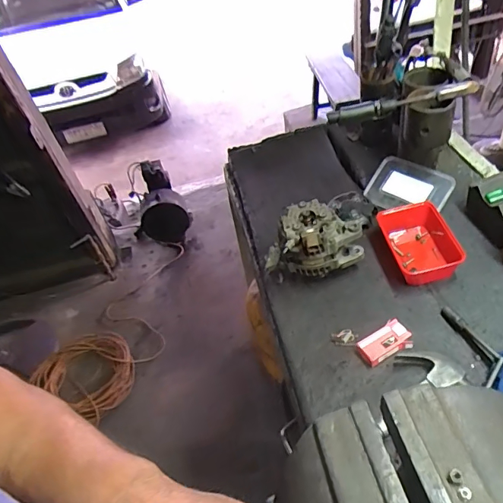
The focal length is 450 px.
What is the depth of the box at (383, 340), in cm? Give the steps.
Opposite edges: (363, 359), (406, 329)
Real size ≈ 8.7 cm
Size in pixels = √((406 − 363)² + (359 − 329)²) = 52 px
Depth = focal length × real size ÷ size in pixels = 450 × 8.7 ÷ 52 = 75.3 cm
